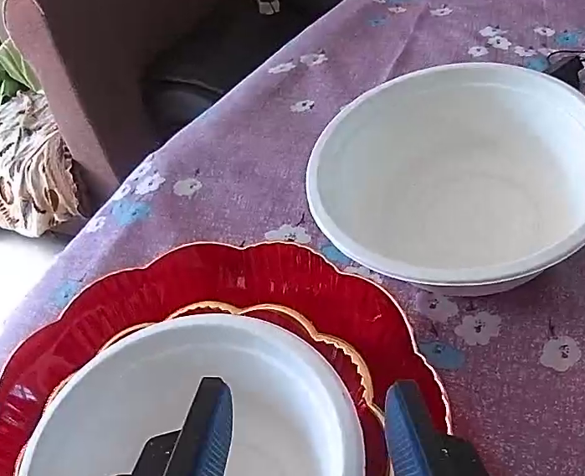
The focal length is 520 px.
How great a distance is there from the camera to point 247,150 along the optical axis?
0.38 meters

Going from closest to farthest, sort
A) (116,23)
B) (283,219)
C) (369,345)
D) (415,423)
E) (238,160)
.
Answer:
(415,423)
(369,345)
(283,219)
(238,160)
(116,23)

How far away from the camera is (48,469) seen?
0.17m

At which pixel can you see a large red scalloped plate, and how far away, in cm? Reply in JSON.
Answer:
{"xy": [228, 276], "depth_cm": 23.8}

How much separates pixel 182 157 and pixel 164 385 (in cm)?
22.6

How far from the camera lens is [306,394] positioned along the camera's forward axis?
17.0 centimetres

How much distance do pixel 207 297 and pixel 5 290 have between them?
1.84 m

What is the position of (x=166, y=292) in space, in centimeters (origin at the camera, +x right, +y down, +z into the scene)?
(-6.1, 2.6, 24.4)

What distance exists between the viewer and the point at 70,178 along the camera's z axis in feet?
4.73

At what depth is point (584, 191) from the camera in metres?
0.21

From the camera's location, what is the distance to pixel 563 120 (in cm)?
23.6

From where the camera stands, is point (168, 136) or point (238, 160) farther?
point (168, 136)

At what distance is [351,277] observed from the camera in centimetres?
20.4

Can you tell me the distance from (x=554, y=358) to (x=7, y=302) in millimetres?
1882

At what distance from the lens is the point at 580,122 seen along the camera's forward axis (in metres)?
0.22

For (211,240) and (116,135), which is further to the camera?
(116,135)

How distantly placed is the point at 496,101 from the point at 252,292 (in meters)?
0.17

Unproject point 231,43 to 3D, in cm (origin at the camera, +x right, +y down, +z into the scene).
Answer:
(-17.1, -54.1, 135.2)
